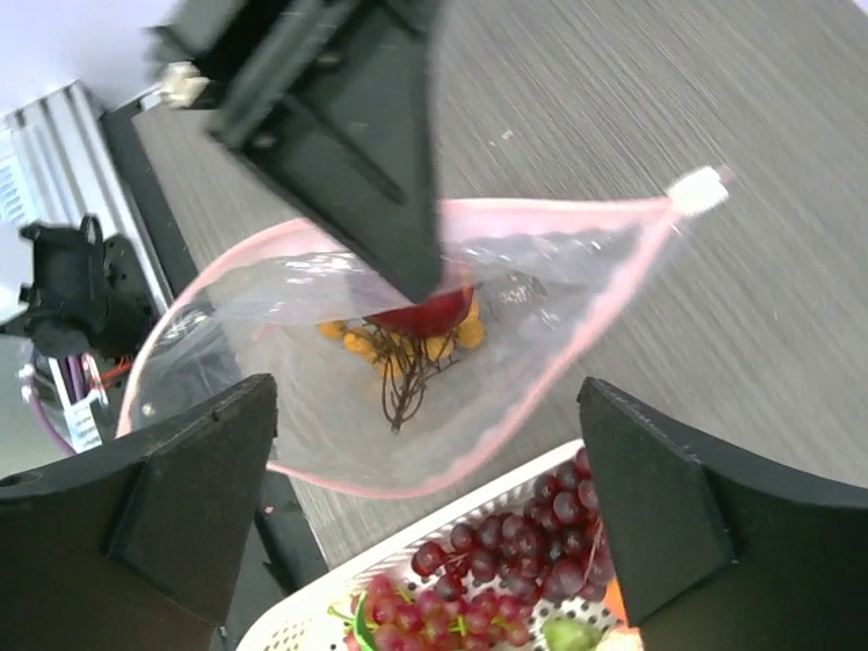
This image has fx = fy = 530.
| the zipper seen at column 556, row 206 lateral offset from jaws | Right: 1.7in. |
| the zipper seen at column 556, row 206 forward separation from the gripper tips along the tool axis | 2.5in. |
